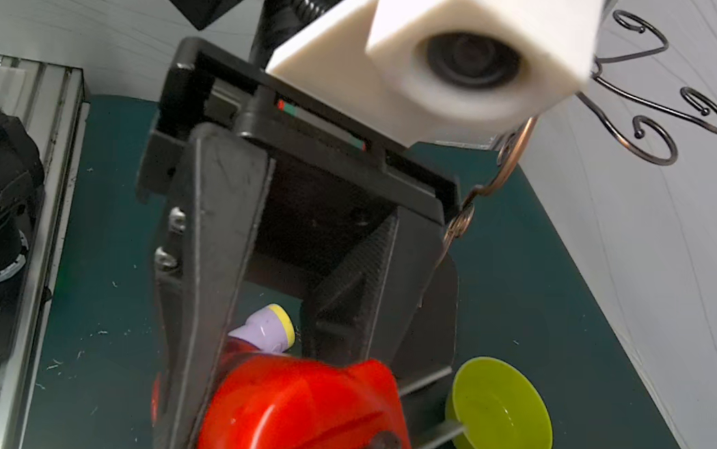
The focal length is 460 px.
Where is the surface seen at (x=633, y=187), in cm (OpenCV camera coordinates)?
(41.2, -5.0, 71.3)

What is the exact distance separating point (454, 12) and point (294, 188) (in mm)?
76

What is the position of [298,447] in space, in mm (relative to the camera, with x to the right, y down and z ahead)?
(-11, 39, 82)

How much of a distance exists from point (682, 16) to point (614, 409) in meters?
0.515

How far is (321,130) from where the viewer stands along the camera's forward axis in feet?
0.447

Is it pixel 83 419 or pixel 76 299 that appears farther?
pixel 76 299

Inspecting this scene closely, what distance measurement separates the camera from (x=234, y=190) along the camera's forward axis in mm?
116

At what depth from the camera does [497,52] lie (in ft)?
0.247

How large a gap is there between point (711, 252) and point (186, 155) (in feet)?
2.288

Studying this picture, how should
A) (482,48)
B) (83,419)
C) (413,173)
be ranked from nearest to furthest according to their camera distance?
1. (482,48)
2. (413,173)
3. (83,419)

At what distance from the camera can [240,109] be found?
0.429 feet

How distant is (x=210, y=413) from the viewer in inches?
3.66

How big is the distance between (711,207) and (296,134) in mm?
676

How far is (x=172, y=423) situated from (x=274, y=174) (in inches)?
2.63

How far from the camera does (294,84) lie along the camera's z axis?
13.1 cm

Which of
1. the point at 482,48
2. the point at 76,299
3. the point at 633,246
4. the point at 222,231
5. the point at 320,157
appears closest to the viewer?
the point at 482,48

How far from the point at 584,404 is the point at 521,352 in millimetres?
98

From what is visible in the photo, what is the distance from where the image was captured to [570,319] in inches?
27.20

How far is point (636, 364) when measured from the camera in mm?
677

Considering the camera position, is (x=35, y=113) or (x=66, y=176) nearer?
(x=66, y=176)

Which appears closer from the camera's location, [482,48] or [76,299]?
[482,48]

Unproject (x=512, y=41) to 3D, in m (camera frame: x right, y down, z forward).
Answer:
(0.023, -0.025, 0.072)

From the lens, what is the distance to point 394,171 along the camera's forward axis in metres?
0.149
